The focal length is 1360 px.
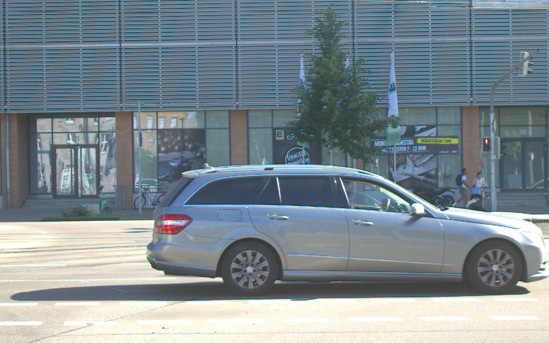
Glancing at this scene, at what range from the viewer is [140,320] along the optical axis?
44.0 feet

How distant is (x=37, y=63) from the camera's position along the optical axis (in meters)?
63.3

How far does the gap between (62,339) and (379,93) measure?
136ft

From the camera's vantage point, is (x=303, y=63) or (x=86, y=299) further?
(x=303, y=63)

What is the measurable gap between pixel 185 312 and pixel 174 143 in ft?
163

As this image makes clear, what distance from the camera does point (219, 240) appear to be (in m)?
15.7

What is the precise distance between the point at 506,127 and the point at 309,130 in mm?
7890

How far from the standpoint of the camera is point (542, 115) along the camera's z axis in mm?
64639

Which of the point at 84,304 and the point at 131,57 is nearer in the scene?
the point at 84,304

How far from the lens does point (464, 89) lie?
62.1 metres

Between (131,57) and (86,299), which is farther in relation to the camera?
(131,57)

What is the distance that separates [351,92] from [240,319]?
40.9 metres

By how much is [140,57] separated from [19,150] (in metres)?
7.16

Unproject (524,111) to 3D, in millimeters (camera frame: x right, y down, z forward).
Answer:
(11914, -2844, 64690)

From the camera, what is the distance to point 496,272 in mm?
15868

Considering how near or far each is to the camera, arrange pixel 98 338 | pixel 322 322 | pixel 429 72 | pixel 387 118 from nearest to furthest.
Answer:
pixel 98 338 → pixel 322 322 → pixel 387 118 → pixel 429 72

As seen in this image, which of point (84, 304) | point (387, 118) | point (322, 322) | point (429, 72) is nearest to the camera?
point (322, 322)

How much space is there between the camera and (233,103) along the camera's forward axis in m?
62.7

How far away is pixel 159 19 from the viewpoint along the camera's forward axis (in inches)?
2484

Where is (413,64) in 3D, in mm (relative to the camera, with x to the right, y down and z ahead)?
(6346, -4840, 62220)

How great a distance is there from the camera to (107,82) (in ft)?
207

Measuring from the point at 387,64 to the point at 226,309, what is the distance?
48564 mm

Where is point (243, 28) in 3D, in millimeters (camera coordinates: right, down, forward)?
(-1417, -6518, 62678)
